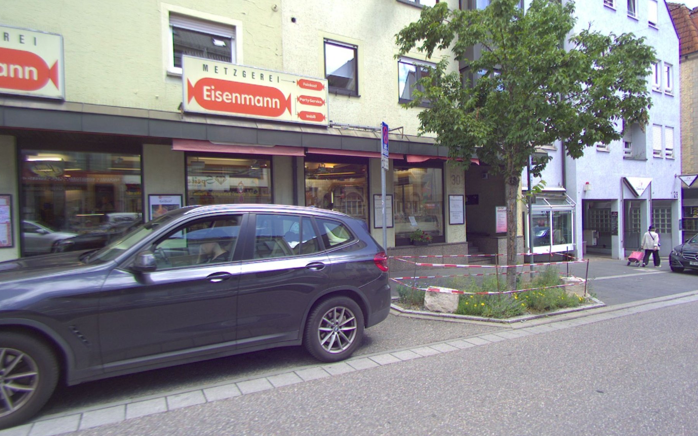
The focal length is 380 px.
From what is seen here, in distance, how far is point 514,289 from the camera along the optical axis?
680 centimetres

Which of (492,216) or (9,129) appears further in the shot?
(492,216)

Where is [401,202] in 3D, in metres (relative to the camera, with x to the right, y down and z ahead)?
(1.87, -0.51, 13.56)

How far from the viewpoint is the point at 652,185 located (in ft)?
59.3

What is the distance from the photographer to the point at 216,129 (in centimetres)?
720

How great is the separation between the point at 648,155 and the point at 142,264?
21980 millimetres

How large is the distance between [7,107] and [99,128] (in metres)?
1.17

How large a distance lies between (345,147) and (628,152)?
16.4 m

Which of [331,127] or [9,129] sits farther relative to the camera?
[331,127]

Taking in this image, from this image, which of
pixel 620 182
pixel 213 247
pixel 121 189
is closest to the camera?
pixel 213 247

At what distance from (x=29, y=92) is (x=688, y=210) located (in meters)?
27.9

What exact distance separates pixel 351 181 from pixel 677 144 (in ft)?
63.1

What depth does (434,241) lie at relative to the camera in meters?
11.3

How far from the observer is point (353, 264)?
14.5 feet

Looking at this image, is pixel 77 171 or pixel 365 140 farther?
pixel 77 171

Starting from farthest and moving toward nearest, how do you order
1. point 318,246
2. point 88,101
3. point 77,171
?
point 77,171, point 88,101, point 318,246

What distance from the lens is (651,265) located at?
44.3ft

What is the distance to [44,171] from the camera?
11388mm

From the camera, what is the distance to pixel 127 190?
12678 mm

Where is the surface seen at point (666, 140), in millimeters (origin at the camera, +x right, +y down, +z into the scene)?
(15830, -3718, 18864)

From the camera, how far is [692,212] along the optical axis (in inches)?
811

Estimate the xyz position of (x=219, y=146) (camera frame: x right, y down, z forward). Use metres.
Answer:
(-2.48, -1.32, 7.25)

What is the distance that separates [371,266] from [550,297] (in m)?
4.04
